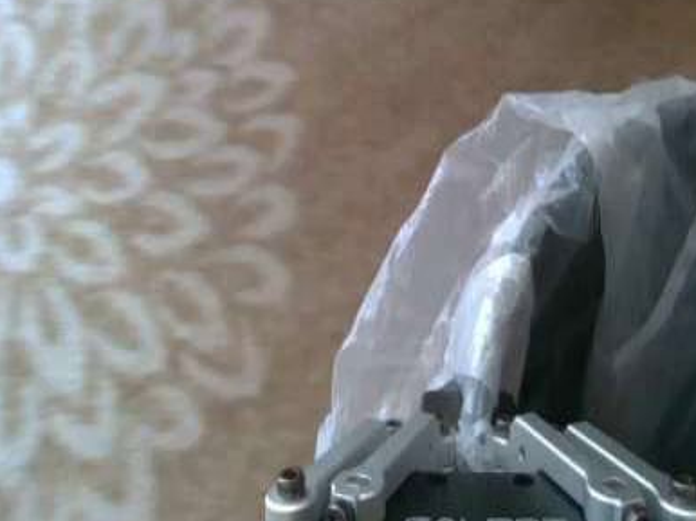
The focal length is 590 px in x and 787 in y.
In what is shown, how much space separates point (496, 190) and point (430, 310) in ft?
0.142

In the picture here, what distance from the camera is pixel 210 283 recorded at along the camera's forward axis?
0.454 meters

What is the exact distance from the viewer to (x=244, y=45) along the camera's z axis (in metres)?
0.518

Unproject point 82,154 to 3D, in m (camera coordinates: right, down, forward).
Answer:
(-0.202, -0.063, 0.484)

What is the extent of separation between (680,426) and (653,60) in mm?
397

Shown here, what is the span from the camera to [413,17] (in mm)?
532

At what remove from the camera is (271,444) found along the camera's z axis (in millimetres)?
422

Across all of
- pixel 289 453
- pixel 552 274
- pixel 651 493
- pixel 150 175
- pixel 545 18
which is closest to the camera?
pixel 651 493

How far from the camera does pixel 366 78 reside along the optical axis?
1.676ft

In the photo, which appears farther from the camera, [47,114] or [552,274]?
[47,114]

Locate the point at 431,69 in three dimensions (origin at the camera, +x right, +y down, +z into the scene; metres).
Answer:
(0.076, -0.129, 0.515)

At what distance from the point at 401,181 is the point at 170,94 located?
197mm

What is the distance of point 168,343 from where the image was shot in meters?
0.442

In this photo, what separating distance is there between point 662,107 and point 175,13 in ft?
1.442

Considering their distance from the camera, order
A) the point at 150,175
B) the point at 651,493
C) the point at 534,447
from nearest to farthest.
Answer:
1. the point at 651,493
2. the point at 534,447
3. the point at 150,175

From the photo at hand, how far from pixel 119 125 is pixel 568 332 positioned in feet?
1.310

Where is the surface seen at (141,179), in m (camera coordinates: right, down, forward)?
(-0.157, -0.048, 0.478)

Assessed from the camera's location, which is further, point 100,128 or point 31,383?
point 100,128

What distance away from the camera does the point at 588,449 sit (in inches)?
5.36

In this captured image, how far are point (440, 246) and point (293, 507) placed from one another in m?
0.116

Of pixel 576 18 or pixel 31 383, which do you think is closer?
pixel 31 383

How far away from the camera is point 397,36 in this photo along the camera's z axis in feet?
1.722

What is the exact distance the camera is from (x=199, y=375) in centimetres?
43.6
